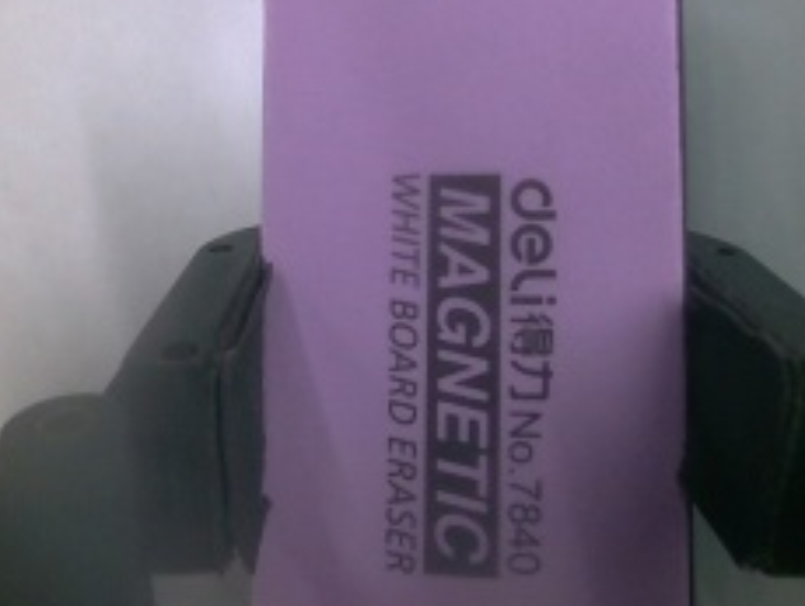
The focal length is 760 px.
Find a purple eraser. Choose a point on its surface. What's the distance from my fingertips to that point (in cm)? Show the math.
Where the fingertips would meet: pixel (454, 282), depth ≈ 11.2 cm
Purple eraser: pixel (474, 537), depth ≈ 7.6 cm
Forward = object depth - fingertip depth = 7.6 - 11.2 = -3.6 cm
Right of the fingertips ≈ -0.1 cm
Down from the fingertips ≈ 2.3 cm
Distance = √(forward² + right² + down²) = √((-3.6)² + (-0.1)² + 2.3²) = 4.3 cm
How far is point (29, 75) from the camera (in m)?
0.154
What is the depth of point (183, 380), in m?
0.066
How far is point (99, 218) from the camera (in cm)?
14.5
